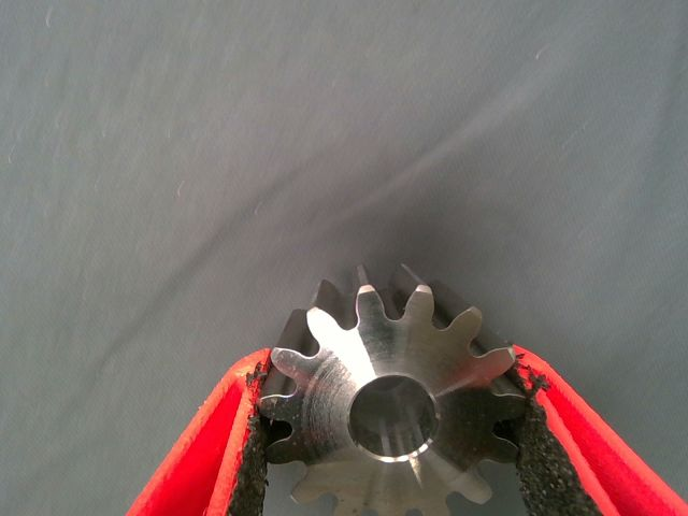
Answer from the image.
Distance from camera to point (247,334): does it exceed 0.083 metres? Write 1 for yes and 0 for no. 1
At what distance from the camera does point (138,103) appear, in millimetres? 112
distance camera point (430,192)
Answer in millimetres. 124
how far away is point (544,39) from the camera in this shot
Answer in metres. 0.118
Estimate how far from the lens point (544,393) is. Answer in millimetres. 74
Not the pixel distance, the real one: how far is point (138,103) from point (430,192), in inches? 3.4
